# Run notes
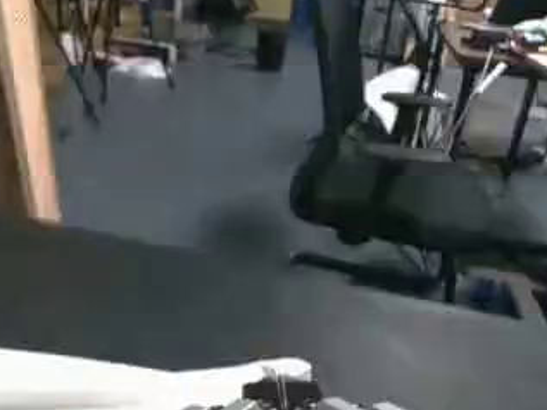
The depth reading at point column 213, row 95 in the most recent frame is 433.6cm.
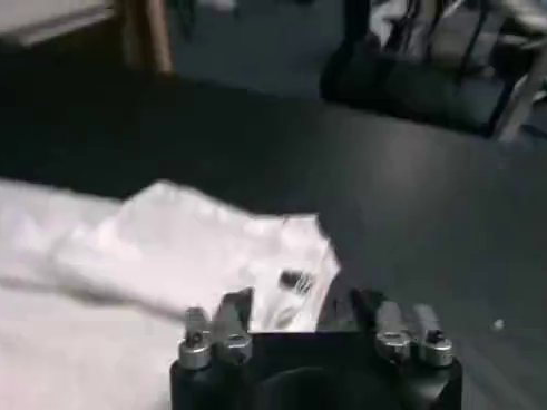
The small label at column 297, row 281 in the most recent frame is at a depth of 30.2cm.
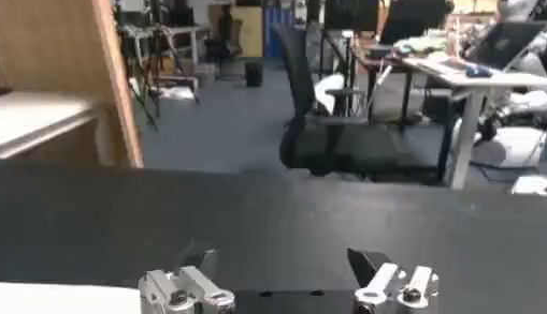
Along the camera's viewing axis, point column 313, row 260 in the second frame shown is 32.1cm out.
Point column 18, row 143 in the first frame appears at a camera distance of 102.6cm.
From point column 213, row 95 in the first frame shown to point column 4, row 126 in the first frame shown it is 322.9cm.
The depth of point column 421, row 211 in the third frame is 48.3cm.
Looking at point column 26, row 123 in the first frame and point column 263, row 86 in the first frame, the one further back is point column 263, row 86 in the first frame.
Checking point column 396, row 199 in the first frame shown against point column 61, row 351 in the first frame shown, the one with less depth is point column 61, row 351 in the first frame shown.
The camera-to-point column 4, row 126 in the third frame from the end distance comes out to 117.7cm.
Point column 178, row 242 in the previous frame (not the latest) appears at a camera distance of 32.5cm.
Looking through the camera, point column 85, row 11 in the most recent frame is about 136.0cm away.
